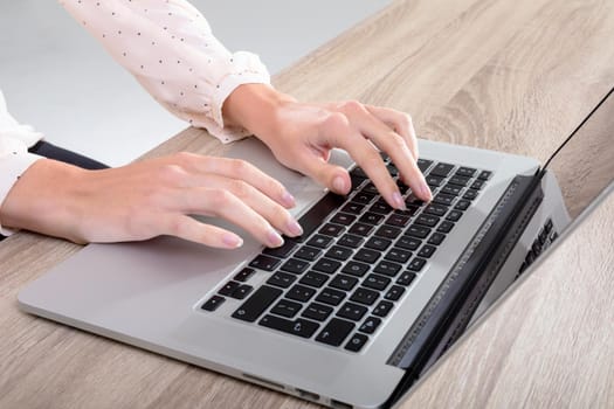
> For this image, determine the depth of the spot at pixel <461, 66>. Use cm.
Approximately 117 centimetres.
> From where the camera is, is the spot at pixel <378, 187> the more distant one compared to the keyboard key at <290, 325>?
Yes.
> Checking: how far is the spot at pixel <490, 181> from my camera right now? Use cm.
Around 93 centimetres.
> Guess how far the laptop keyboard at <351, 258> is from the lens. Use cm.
It's 83 centimetres away.
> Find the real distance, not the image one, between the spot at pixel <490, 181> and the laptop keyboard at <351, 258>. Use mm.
Roughly 149 millimetres.
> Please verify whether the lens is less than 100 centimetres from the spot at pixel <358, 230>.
Yes.
